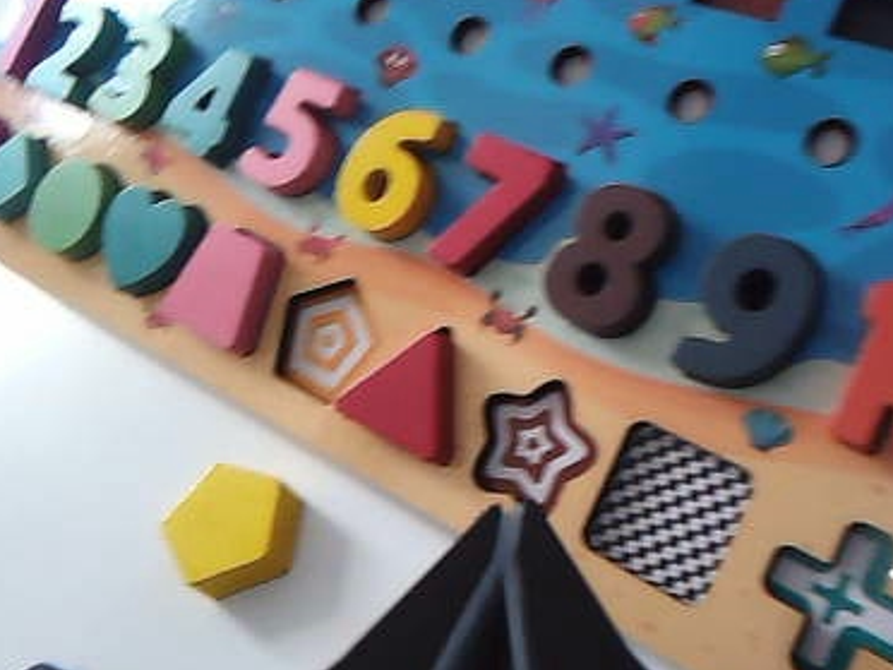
The yellow pentagon near <234, 527> lies ahead of the gripper tips, along the gripper axis, by 0.129 metres.
To line up with the yellow pentagon near <234, 527>, the gripper must shift left.
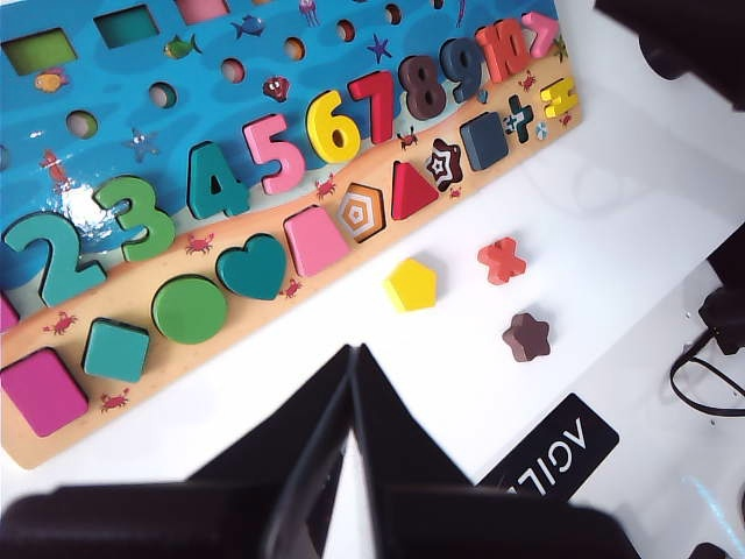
The wooden puzzle board near <122, 299> lies ahead of the gripper tips, along the gripper axis, by 0.102 metres.
To line up with the yellow pentagon near <410, 285>, the gripper must shift right.
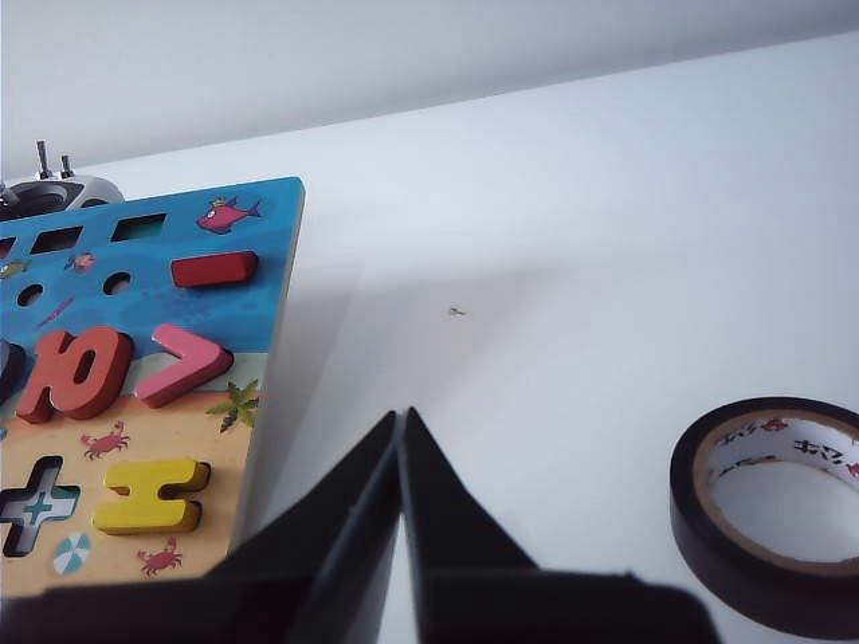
To line up with the tape roll near <795, 596>, the gripper must shift right.
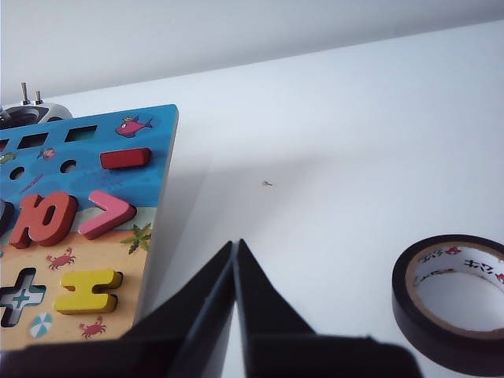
To line up with the tape roll near <465, 350>, the gripper must shift right.
